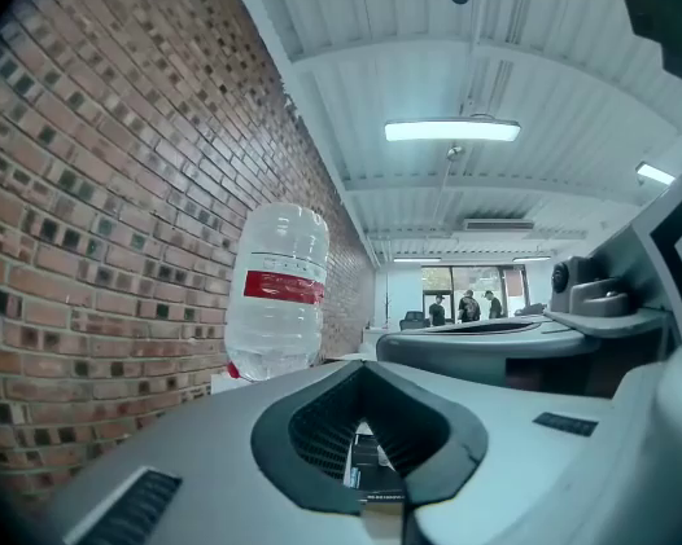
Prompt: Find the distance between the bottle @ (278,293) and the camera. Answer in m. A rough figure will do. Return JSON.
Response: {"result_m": 0.40}

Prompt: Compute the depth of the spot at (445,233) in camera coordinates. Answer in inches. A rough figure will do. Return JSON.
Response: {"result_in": 129}

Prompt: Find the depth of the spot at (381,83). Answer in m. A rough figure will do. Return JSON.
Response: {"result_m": 1.19}

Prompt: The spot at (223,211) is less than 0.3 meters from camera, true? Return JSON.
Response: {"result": false}

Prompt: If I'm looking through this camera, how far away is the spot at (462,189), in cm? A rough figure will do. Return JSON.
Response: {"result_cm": 214}

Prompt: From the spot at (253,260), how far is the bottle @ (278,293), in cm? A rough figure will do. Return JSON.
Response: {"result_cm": 9}

